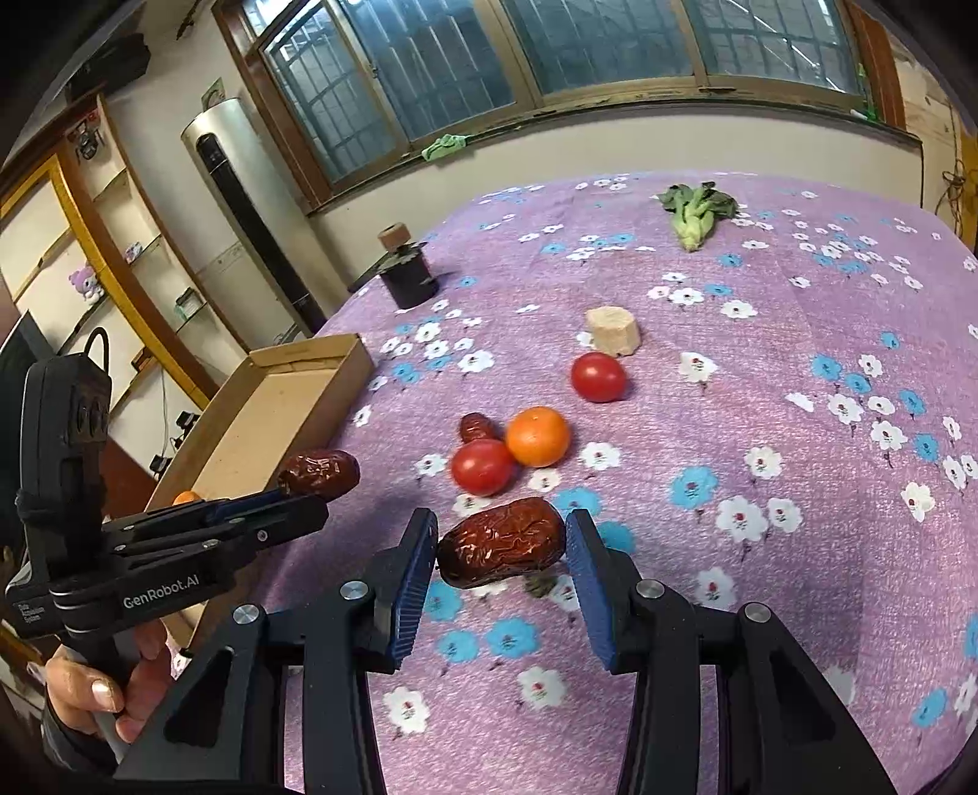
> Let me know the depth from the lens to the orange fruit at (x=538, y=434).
18.9 centimetres or so.
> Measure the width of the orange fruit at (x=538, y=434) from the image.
Best guess: 3.2 centimetres.
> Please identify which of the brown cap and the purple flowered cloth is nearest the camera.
That would be the purple flowered cloth.
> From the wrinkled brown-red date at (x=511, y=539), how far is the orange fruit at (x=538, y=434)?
I'd say 8.2 centimetres.
